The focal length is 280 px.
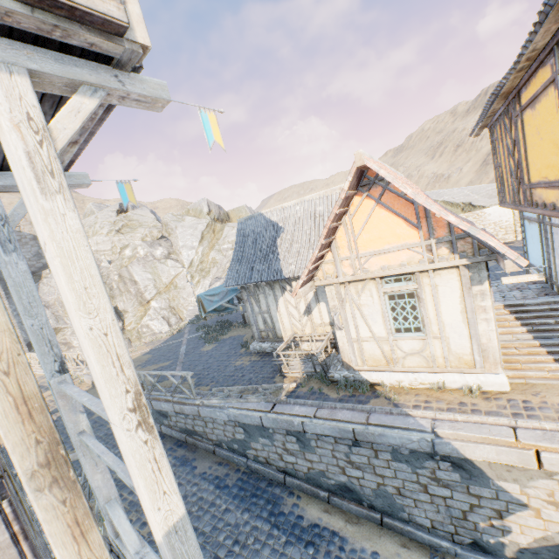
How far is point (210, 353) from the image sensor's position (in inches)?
591

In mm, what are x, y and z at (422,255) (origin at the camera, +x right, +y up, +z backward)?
(3535, 595, -6918)

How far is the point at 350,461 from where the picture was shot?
7426mm

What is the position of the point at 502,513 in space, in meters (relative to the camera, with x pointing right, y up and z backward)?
(4.69, -4.91, -5.88)

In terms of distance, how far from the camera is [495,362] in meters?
6.95

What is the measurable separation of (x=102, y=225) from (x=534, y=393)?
42697 mm

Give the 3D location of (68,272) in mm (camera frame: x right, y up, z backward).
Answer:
(-1611, 57, -2135)

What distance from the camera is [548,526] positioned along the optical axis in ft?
18.1

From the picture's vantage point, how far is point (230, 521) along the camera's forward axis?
784 cm

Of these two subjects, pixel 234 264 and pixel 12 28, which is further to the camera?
pixel 234 264

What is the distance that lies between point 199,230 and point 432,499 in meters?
34.2

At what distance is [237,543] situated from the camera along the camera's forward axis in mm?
7301

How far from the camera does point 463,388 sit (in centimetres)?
719

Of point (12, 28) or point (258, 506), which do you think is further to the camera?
point (258, 506)

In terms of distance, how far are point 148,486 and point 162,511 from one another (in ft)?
0.92

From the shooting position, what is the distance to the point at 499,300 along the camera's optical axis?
28.6 ft

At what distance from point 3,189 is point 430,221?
26.3ft

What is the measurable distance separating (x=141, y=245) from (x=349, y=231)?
3325 cm

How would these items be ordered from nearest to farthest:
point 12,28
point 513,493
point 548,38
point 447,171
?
point 12,28 < point 548,38 < point 513,493 < point 447,171

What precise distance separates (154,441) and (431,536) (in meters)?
8.00

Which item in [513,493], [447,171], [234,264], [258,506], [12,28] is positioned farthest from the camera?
[447,171]

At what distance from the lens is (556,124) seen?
5000mm
